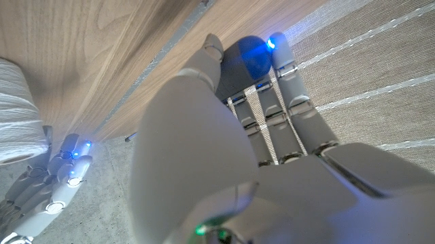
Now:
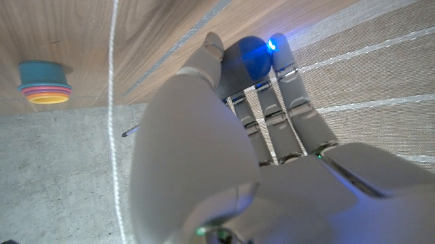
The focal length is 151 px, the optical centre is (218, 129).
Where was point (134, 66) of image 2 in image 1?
[97, 105]
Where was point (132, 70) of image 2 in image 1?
[97, 109]
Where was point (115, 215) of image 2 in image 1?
out of view
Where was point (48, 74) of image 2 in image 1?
out of view
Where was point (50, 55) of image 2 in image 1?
out of view
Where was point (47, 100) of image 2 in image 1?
out of view
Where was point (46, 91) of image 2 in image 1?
out of view
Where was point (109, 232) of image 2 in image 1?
out of view
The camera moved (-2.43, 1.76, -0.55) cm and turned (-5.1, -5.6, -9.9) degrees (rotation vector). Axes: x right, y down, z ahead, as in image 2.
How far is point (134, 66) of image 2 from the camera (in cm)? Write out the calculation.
Same point in image 1: (97, 105)
Lens distortion: small, but non-square pixels can throw off triangulation
Estimated depth ≈ 40.4 cm
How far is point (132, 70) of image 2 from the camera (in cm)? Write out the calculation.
Same point in image 1: (97, 109)
Lens distortion: small, but non-square pixels can throw off triangulation
Estimated depth ≈ 42.5 cm
